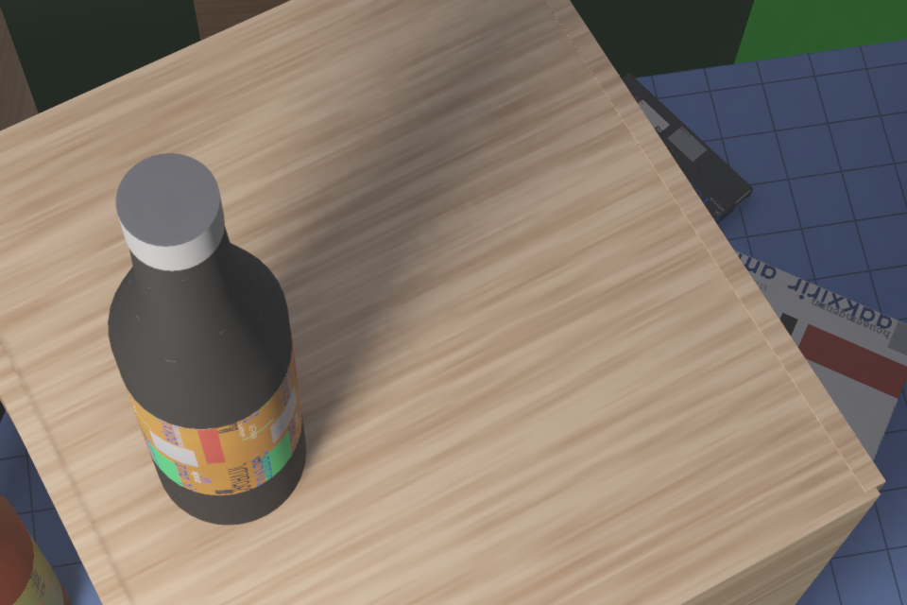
The bottle near (204, 349) — depth?
a: 0.14 metres
b: 0.29 metres
c: 0.61 metres
c
The spot at pixel (893, 110) — depth?
a: 3.12 metres
b: 6.78 metres
c: 1.44 metres
d: 0.66 metres
c
The spot at pixel (875, 357) — depth?
a: 1.29 metres
b: 3.78 metres
c: 2.64 metres
d: 1.85 metres
a
The spot at pixel (442, 5) — depth?
a: 1.46 metres
b: 0.85 metres
b
The spot at pixel (825, 323) — depth?
a: 0.68 metres
b: 1.30 metres
b
The spot at pixel (59, 603) — depth?
a: 2.35 metres
b: 8.73 metres
c: 1.22 metres
d: 4.53 metres
c
How much distance separates the camera from the spot at pixel (240, 440)?
a: 0.94 metres
b: 0.67 metres
c: 0.48 metres
b
At what distance from the camera does the spot at pixel (679, 125) appear?
a: 0.81 metres
b: 0.46 metres
c: 2.47 metres
d: 1.41 metres
d
